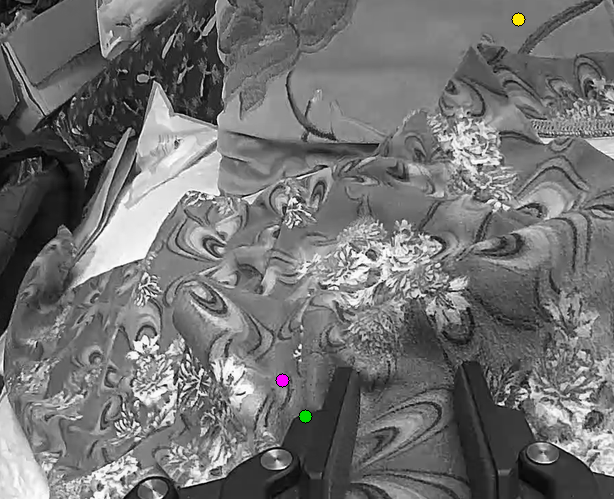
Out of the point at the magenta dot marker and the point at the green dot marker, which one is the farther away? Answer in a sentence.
Checking the point at the magenta dot marker against the point at the green dot marker, the farther from the camera turns out to be the point at the magenta dot marker.

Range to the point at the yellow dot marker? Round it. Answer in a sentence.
Measured from the camera, the point at the yellow dot marker is 17 cm away.

